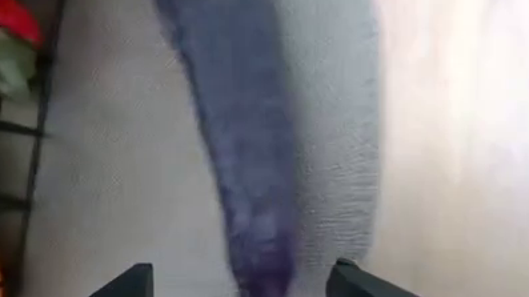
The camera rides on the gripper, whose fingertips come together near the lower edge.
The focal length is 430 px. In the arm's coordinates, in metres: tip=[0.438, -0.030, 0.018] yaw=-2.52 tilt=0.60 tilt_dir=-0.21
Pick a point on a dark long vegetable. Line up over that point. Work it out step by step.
Dark long vegetable: pixel (215, 4)
Going straight down, the gripper lands at: (261, 280)
Gap right in the picture: about -0.011 m
Gap up in the picture: about 0.081 m
Picture right, in the arm's axes = (cos(yaw), sin(yaw)) = (cos(-2.52), sin(-2.52)) = (-0.813, -0.582)
Picture up, in the arm's axes = (-sin(yaw), cos(yaw)) = (0.582, -0.813)
Move = gap right * picture right + gap up * picture up = -0.011 * (-0.813, -0.582) + 0.081 * (0.582, -0.813) = (0.056, -0.059) m
New position = tip + move = (0.438, -0.030) + (0.056, -0.059) = (0.494, -0.089) m
Distance to move = sqrt(0.056^2 + (-0.059)^2) = 0.081 m
Lined up before moving (within 0.02 m)? 0.081 >= 0.02, so no
